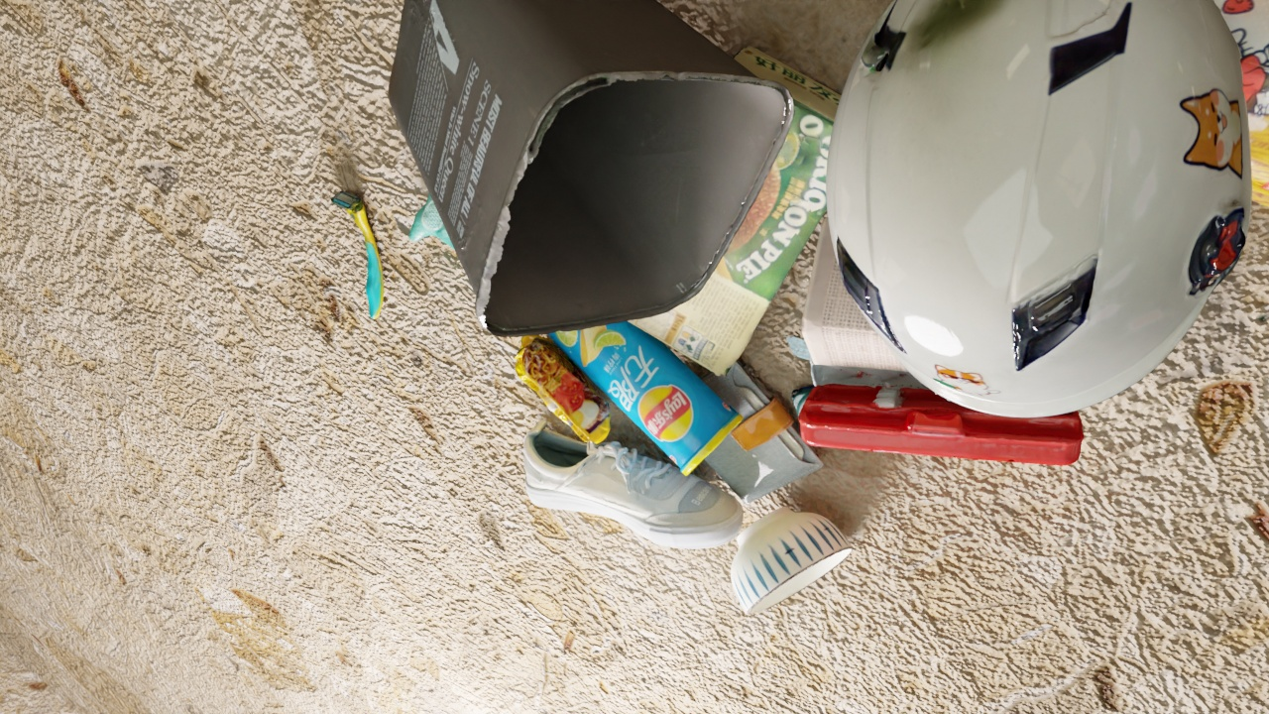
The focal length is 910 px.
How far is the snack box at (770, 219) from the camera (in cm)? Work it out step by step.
Edge pixels: (803, 74), (693, 362)
Actual size parallel to the image plane ≈ 24.1 cm
Size in the image = sqrt((803 - 693)^2 + (362 - 74)^2) = 308 px
Distance from the camera = focal length * actual size / size in the image = 910 * 24.1 / 308 = 71.2 cm
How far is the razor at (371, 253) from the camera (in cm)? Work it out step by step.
Edge pixels: (339, 191), (379, 314)
Actual size parallel to the image plane ≈ 12.9 cm
Size in the image = sqrt((379 - 339)^2 + (314 - 191)^2) = 129 px
Distance from the camera = focal length * actual size / size in the image = 910 * 12.9 / 129 = 91.0 cm
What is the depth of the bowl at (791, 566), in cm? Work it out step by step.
Edge pixels: (733, 590), (838, 528)
Actual size parallel to the image plane ≈ 11.4 cm
Size in the image = sqrt((838 - 733)^2 + (590 - 528)^2) = 122 px
Distance from the camera = focal length * actual size / size in the image = 910 * 11.4 / 122 = 85.0 cm
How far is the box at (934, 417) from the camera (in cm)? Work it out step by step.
Edge pixels: (795, 403), (1083, 426)
Actual size parallel to the image plane ≈ 21.7 cm
Size in the image = sqrt((1083 - 795)^2 + (426 - 403)^2) = 289 px
Distance from the camera = focal length * actual size / size in the image = 910 * 21.7 / 289 = 68.3 cm
